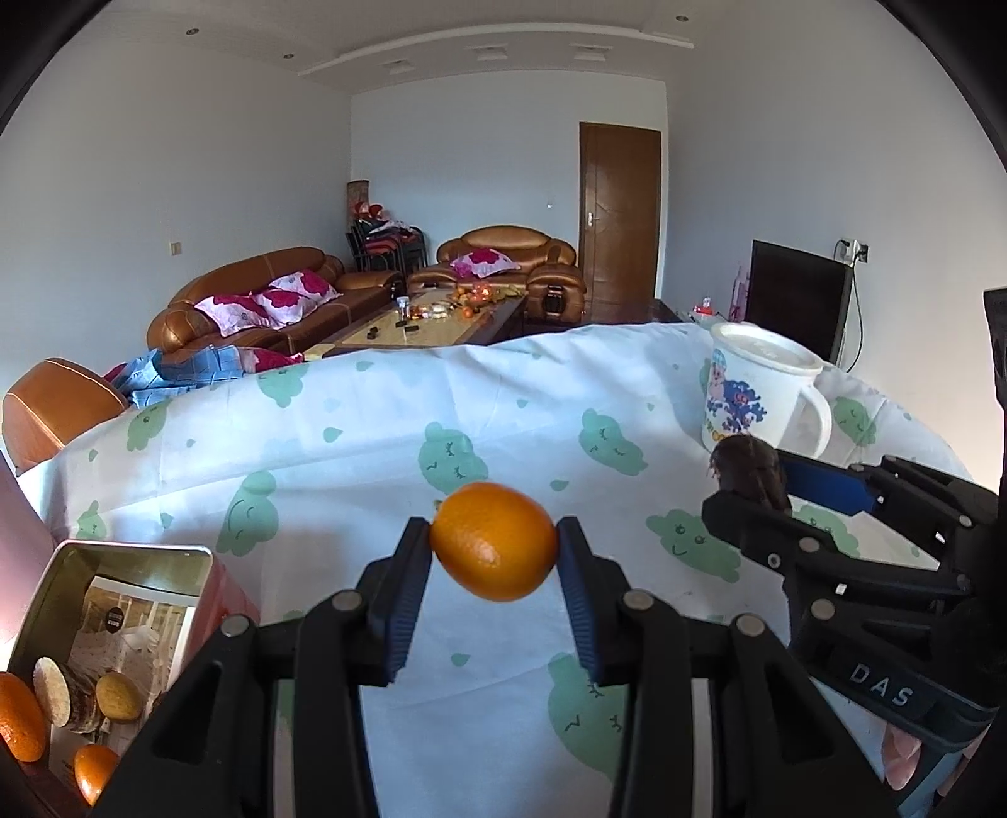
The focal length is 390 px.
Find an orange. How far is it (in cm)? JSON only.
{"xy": [491, 535], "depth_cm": 10.4}
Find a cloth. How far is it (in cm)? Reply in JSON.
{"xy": [326, 452], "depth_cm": 25.2}
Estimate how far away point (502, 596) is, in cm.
10.5
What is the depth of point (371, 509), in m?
0.227
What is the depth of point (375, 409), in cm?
27.0
